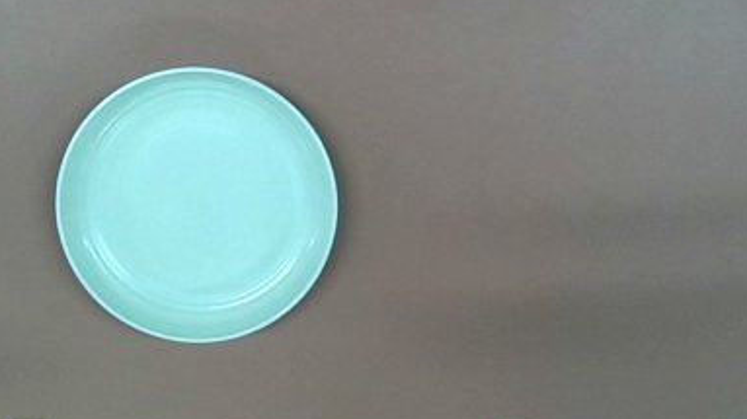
Can the hand, opened 19 inches, get around the green plate at pixel (199, 201)?
Yes.

